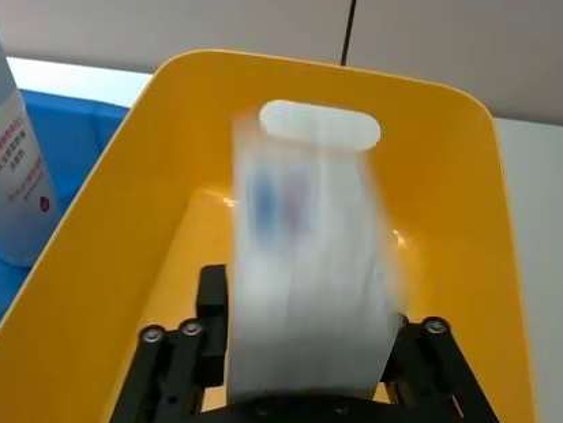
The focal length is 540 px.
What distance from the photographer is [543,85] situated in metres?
0.471

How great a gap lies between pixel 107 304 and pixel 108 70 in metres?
0.313

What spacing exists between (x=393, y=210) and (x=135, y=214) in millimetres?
182

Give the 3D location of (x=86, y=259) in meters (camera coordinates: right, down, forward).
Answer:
(-0.088, 0.022, 0.238)

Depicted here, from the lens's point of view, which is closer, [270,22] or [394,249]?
[394,249]

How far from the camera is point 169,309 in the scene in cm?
32.9

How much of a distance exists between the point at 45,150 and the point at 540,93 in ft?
1.363

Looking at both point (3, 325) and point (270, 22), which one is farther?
point (270, 22)

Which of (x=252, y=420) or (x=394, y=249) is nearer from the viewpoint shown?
(x=252, y=420)

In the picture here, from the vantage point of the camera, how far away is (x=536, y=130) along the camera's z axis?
0.475m

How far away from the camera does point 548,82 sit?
1.536ft

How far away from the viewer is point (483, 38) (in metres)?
0.442

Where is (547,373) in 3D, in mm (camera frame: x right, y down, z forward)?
(163, 99, 328)

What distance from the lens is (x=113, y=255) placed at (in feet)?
0.878

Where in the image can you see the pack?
(308, 264)

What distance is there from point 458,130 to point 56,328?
9.33 inches

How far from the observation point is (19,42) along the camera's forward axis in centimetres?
50.9

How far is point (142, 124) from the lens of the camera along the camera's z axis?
0.283m
